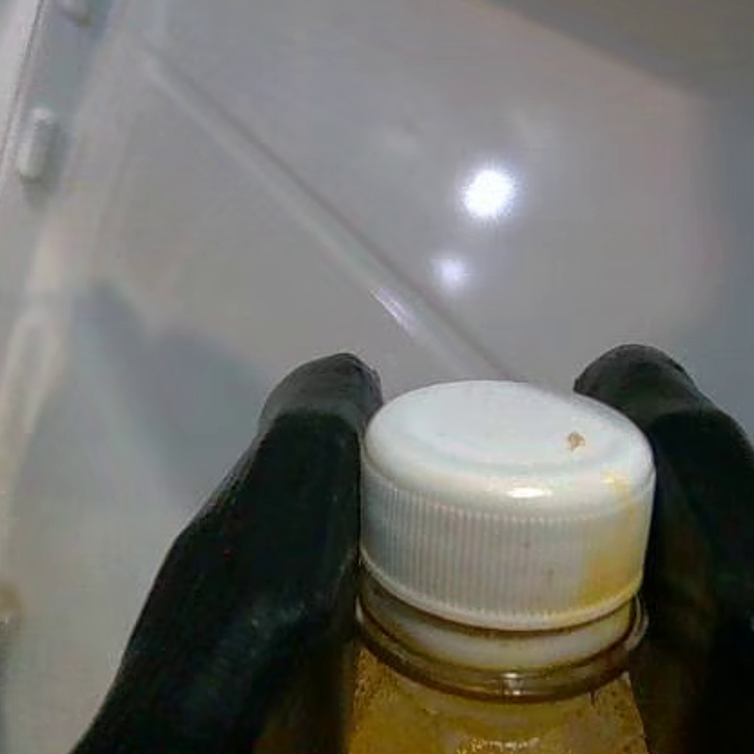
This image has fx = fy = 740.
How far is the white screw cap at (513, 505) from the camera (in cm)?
6.5
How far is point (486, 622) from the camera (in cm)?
6.1
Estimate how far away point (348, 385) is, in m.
0.081
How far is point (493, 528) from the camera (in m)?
0.060
